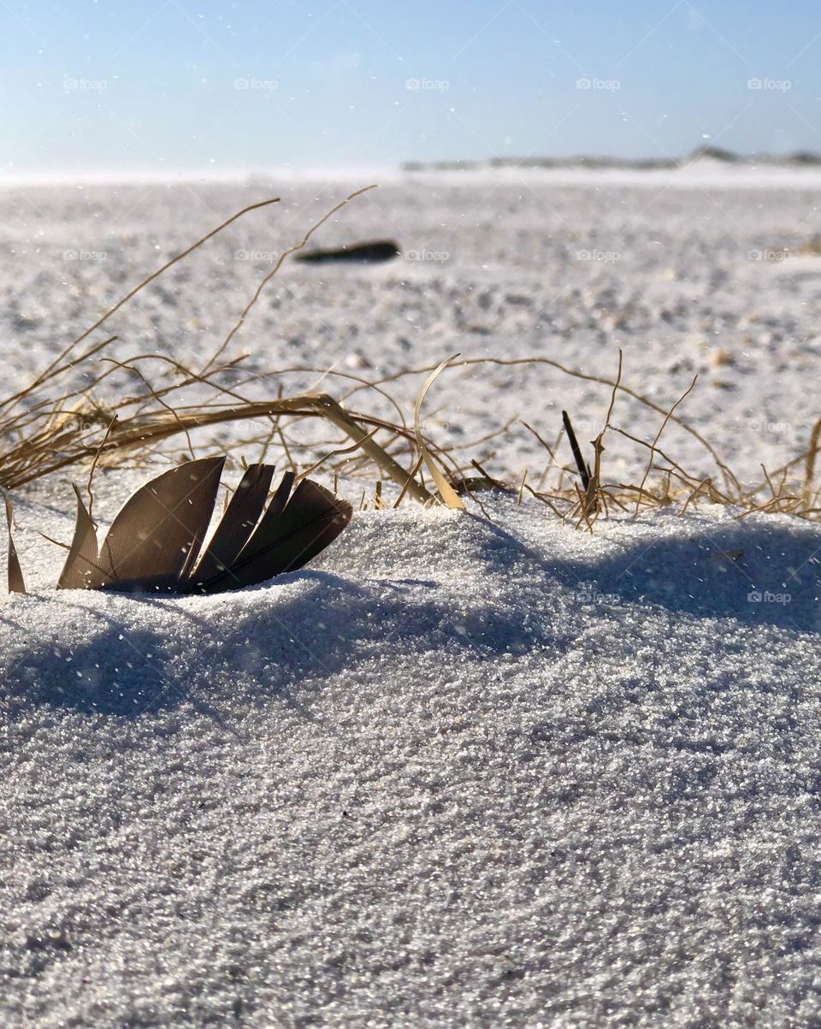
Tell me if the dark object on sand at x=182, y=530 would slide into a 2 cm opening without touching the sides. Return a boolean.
false
